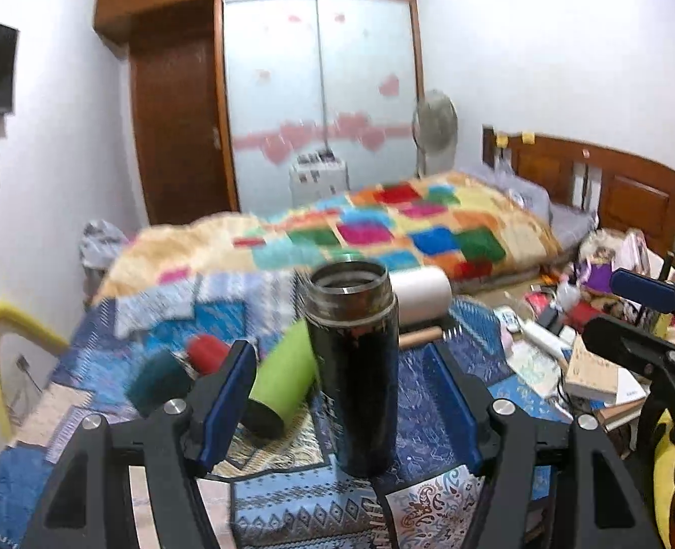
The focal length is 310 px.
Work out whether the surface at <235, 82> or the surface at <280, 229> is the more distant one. surface at <235, 82>
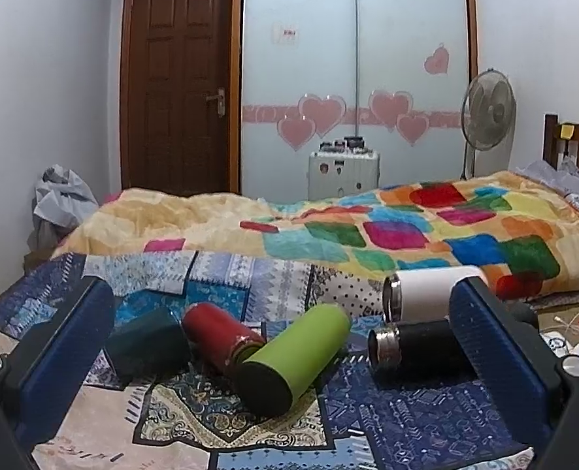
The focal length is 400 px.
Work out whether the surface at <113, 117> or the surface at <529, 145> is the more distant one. surface at <113, 117>
